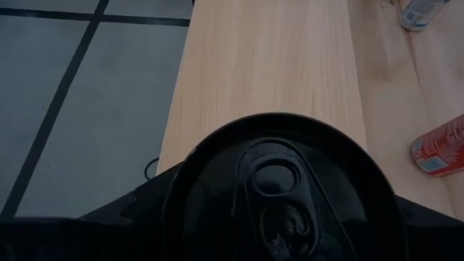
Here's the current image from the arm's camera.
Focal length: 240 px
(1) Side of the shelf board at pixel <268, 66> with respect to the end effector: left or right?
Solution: right
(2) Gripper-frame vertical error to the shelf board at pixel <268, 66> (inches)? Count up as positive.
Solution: 1.4
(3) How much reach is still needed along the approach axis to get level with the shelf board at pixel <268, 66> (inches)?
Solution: 6.9
